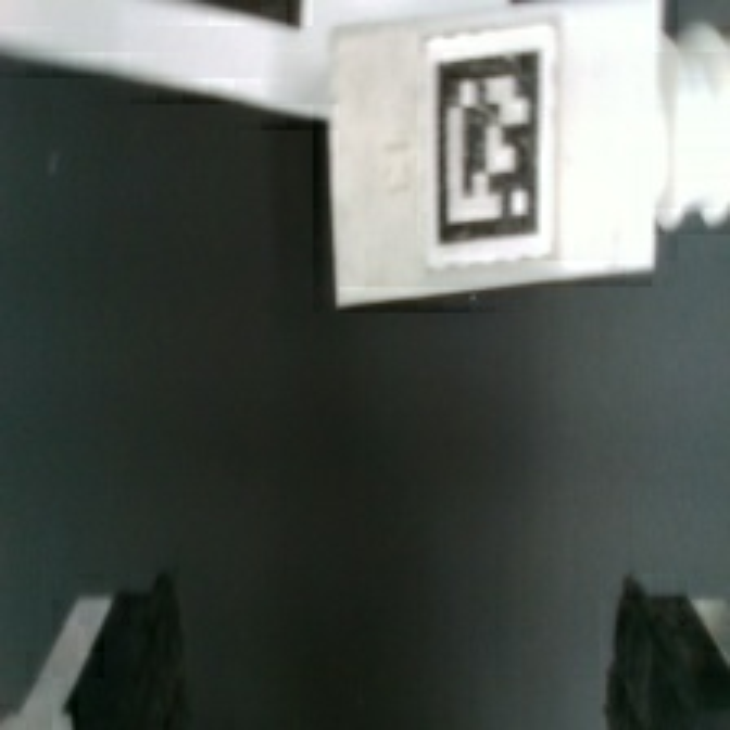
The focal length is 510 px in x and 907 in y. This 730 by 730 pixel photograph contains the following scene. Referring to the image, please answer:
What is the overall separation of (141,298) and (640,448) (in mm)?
134

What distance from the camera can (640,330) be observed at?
5.26 inches

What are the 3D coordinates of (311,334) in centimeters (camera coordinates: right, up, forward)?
(-1.6, 0.4, 13.7)

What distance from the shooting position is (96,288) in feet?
0.452

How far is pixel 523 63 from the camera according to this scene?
3.89 inches

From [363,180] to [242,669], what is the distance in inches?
3.56

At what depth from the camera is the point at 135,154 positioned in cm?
13.4

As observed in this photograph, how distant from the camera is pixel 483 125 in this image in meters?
0.100

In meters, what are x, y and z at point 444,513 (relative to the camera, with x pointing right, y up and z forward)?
(0.020, -0.024, 0.141)

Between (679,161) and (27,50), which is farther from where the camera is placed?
(27,50)

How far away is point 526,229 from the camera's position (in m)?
0.102

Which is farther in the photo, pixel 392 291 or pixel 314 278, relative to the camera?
pixel 314 278

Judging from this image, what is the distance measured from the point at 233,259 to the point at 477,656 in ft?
0.298

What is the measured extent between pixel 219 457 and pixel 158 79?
0.189ft

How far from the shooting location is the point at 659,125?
0.103 m

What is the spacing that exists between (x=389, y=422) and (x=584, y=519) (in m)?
0.055

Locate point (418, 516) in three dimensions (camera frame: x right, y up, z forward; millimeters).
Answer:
(13, -24, 141)

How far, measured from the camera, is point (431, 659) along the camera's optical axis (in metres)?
0.145

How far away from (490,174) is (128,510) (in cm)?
11.0

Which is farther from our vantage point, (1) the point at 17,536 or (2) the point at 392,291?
(1) the point at 17,536

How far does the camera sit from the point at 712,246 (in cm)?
13.1
